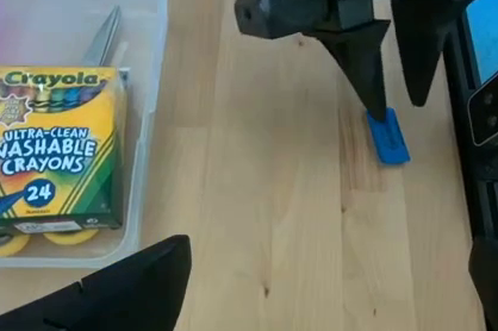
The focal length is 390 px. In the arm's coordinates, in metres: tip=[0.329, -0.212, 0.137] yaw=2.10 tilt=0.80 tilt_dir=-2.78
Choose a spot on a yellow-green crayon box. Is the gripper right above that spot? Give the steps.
Yellow-green crayon box: at (45, 188)
Spot straight below the gripper: (274, 321)
Gap right in the picture ≈ -0.129 m
Gap up in the picture ≈ 0.062 m
Picture right, in the arm's axes = (cos(yaw), sin(yaw)) = (cos(2.10), sin(2.10)) = (-0.505, 0.863)
Picture up, in the arm's axes = (-sin(yaw), cos(yaw)) = (-0.863, -0.505)
Move = gap right · picture right + gap up · picture up = -0.129 · (-0.505, 0.863) + 0.062 · (-0.863, -0.505) = (0.012, -0.143) m
Goal = tip + move = (0.329, -0.212) + (0.012, -0.143) = (0.341, -0.355) m
Length of the move = √(0.012² + (-0.143)²) = 0.144 m
Lined up (within 0.02 m)? 0.144 ≥ 0.02, so no
